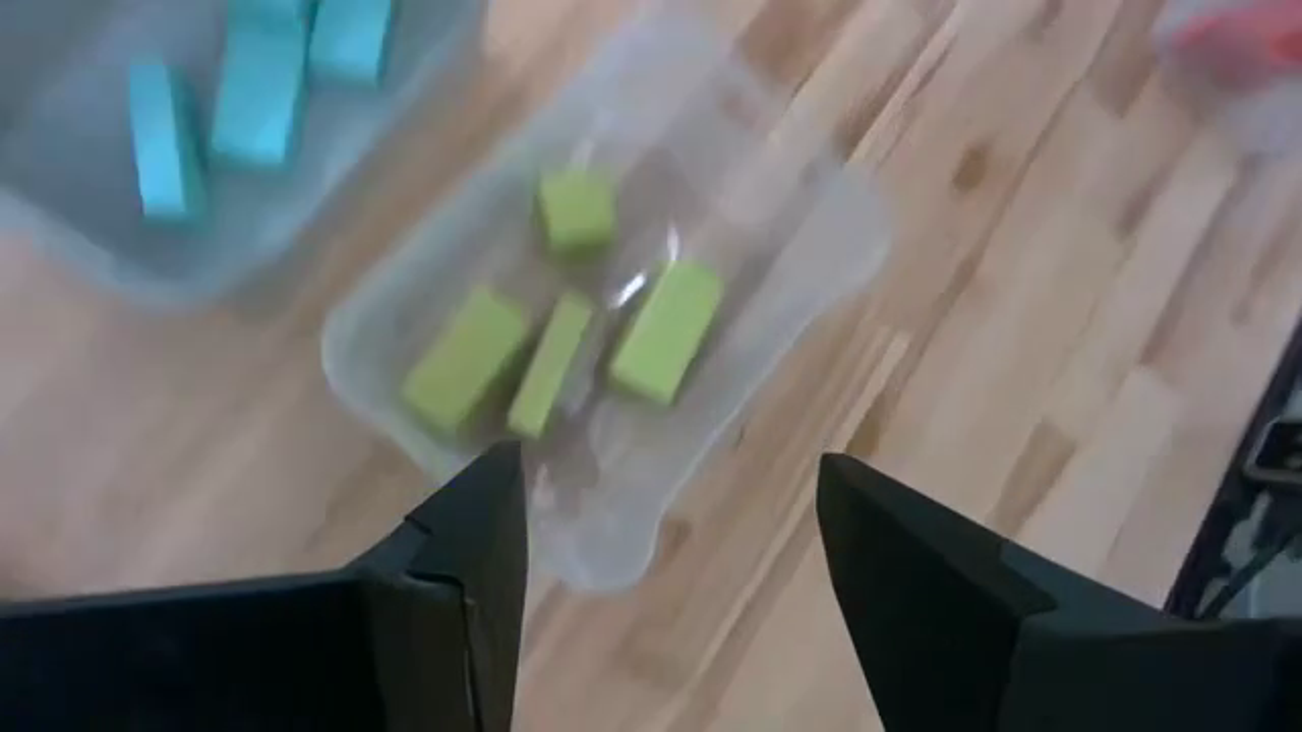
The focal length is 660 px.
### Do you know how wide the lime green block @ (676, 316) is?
About 32mm.

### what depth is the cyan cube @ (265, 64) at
Roughly 278mm from the viewpoint.

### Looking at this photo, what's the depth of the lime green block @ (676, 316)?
About 297mm from the camera.

